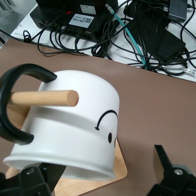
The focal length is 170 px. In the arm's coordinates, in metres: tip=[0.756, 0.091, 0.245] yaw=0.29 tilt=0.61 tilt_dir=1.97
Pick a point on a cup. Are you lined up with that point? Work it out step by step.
Cup: pixel (75, 124)
Spot straight below the gripper: (109, 156)
Offset right in the picture ≈ -0.021 m
Offset up in the picture ≈ 0.018 m
Picture right, in the arm's axes = (cos(yaw), sin(yaw)) = (cos(0.29), sin(0.29)) = (0.958, 0.286)
Picture up, in the arm's axes = (-sin(yaw), cos(yaw)) = (-0.286, 0.958)
Move = offset right × picture right + offset up × picture up = -0.021 × (0.958, 0.286) + 0.018 × (-0.286, 0.958) = (-0.025, 0.011) m
New position = tip + move = (0.756, 0.091) + (-0.025, 0.011) = (0.731, 0.102) m
Length of the move = √((-0.025)² + 0.011²) = 0.027 m
Lined up (within 0.02 m)? 0.027 ≥ 0.02, so no
